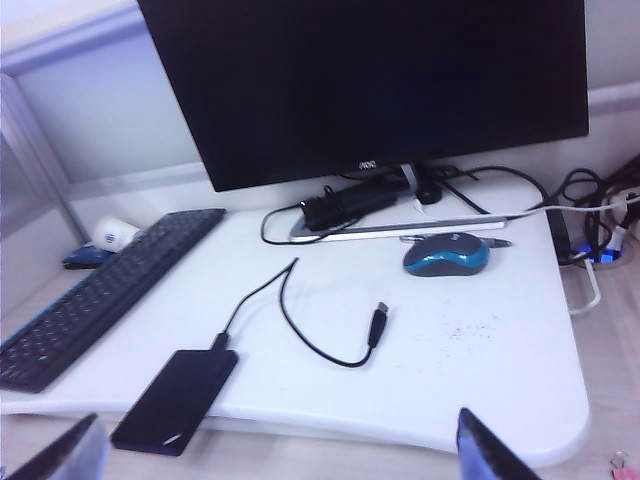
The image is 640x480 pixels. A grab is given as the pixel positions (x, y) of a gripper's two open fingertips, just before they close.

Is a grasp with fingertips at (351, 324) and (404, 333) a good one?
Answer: Yes

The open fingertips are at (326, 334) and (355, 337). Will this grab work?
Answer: No

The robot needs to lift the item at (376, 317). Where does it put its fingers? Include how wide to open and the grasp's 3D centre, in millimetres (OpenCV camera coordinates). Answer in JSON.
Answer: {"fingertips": [[364, 323], [394, 326]], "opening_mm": 34, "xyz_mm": [55, 89, 469]}

